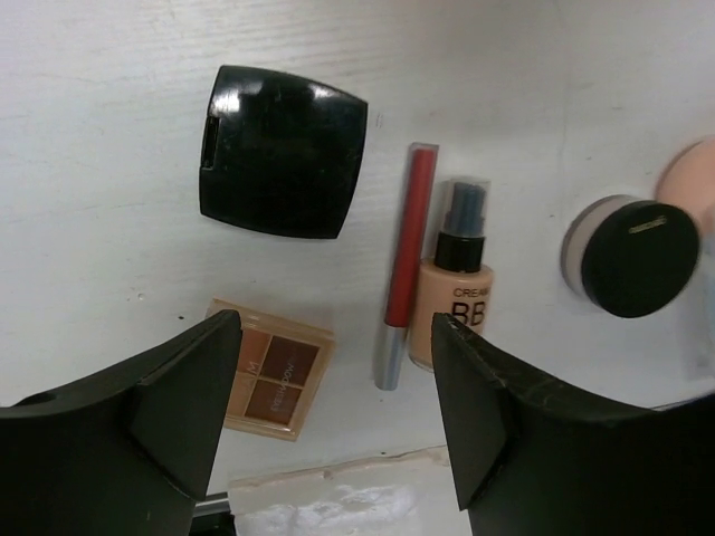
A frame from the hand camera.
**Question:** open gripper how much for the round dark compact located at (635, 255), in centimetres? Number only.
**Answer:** 6.7

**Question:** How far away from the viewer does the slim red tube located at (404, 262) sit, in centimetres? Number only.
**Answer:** 22.0

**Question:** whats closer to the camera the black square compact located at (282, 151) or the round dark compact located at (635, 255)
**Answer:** black square compact

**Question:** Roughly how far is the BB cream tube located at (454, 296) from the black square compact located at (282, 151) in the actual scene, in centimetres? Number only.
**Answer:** 10.1

